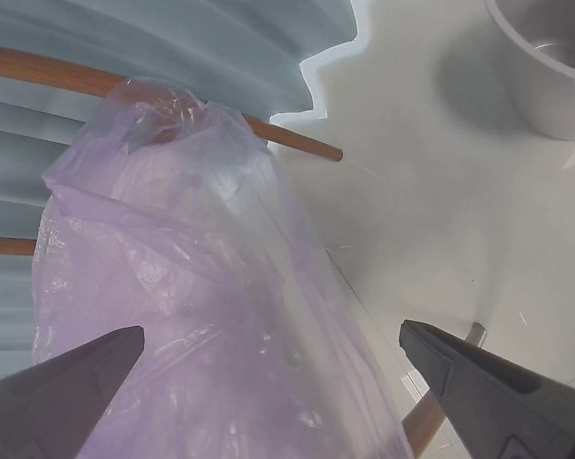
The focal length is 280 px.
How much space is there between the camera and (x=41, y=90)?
283 millimetres

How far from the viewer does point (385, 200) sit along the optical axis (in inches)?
20.00

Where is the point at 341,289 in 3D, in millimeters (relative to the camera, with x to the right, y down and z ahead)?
(109, 121, 558)

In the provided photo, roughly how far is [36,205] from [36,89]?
0.780 feet

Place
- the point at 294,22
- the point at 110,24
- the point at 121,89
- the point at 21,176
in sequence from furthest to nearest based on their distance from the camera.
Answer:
the point at 294,22 > the point at 21,176 > the point at 110,24 > the point at 121,89

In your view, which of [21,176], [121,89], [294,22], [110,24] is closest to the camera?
[121,89]

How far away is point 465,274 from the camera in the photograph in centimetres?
41.6

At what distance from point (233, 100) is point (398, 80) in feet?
1.12

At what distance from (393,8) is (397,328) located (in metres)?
0.66

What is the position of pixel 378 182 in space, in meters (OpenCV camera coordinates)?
(0.176, -0.088, 0.516)

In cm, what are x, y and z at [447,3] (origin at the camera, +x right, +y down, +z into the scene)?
(32.9, -43.0, 39.3)

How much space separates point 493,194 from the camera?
1.269 feet

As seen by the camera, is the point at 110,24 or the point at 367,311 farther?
the point at 367,311

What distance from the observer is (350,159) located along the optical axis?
55.4cm

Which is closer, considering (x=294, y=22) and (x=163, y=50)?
(x=163, y=50)

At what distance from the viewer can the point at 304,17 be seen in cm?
44.0

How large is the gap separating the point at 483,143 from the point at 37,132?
72.4 cm

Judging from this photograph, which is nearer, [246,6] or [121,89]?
[121,89]

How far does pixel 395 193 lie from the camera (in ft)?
1.63

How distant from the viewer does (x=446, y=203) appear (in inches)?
17.20

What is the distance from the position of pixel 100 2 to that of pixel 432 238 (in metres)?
0.61

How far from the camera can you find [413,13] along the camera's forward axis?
17.36 inches

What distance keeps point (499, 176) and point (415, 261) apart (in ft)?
0.66
